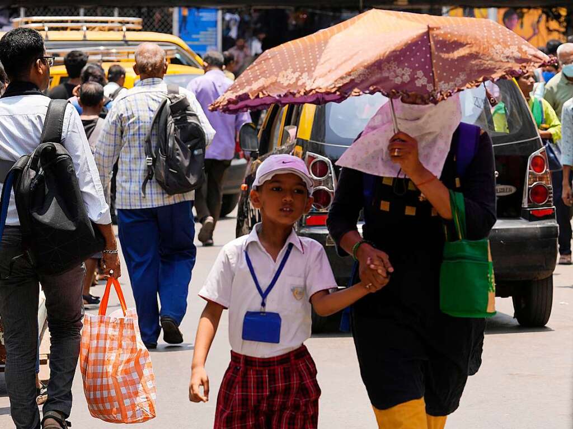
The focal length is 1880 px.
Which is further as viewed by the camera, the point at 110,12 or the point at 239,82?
the point at 110,12

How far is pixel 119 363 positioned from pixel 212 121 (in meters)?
13.3

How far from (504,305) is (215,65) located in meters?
7.70

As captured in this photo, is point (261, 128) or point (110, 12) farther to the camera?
point (110, 12)

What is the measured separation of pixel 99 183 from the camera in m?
8.44

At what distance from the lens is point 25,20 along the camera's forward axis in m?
27.5

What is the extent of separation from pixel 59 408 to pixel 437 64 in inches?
142

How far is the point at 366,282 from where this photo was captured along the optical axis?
613 cm

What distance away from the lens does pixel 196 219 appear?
24.7m

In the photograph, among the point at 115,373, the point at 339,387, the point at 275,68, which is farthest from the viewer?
the point at 339,387

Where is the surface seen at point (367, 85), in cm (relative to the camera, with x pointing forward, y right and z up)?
(559, 24, 38)

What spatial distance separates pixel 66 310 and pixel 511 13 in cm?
3540

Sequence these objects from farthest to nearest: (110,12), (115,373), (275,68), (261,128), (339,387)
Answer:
(110,12), (261,128), (339,387), (115,373), (275,68)

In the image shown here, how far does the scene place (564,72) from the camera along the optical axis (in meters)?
18.8

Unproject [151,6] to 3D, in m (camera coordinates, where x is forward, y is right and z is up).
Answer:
(18.09, -1.30, 2.00)

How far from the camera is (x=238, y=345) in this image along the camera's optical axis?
21.4 ft

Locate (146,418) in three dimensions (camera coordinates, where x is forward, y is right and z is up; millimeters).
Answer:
(8410, -624, -910)

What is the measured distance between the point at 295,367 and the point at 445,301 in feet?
2.02

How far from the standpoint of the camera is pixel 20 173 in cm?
805

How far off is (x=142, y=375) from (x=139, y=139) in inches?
158

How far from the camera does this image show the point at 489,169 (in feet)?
21.0

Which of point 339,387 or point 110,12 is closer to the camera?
point 339,387

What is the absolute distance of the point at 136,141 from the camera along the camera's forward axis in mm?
12295
